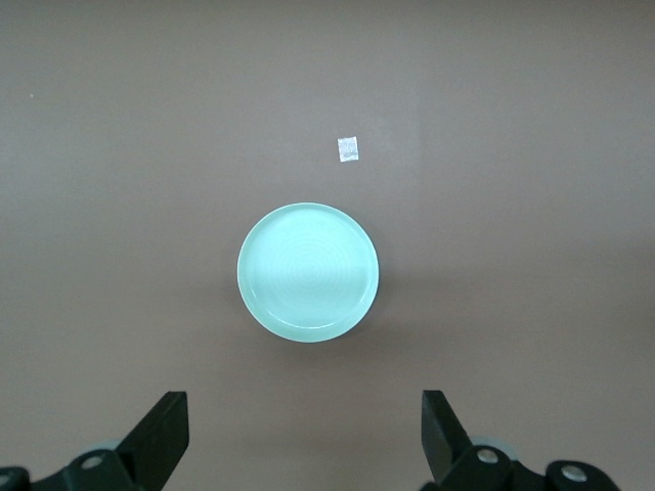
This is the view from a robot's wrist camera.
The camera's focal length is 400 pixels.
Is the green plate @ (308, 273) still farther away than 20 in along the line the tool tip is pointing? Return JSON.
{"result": false}
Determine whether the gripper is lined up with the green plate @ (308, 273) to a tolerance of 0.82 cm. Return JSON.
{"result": false}
